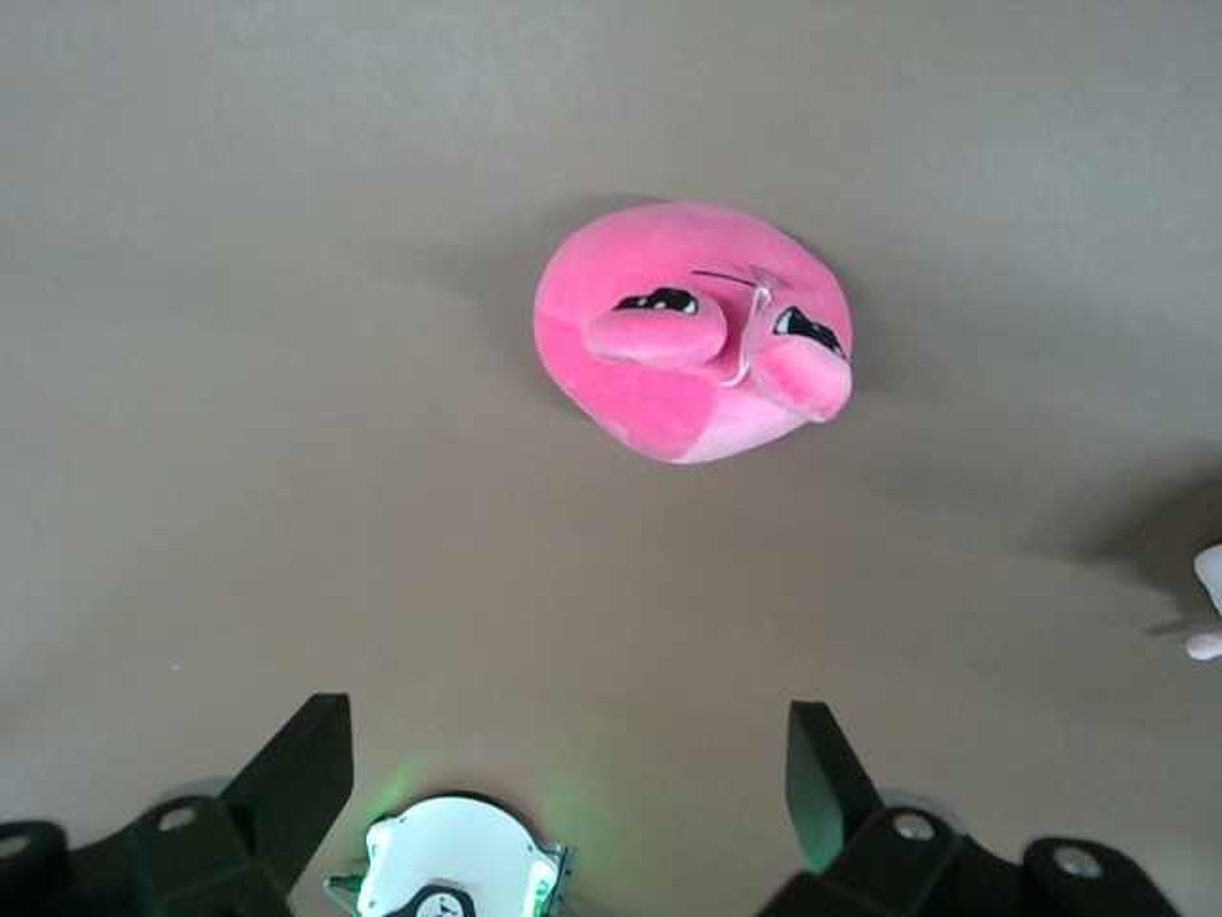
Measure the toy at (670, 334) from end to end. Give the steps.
Physical size ~ 17.1 cm
Endpoints: (552, 377), (832, 277)
Size in pixels = sqrt((832 - 552)**2 + (377 - 277)**2) = 297 px
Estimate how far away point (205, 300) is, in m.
0.520
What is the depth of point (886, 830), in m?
0.106
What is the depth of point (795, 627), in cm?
58.6
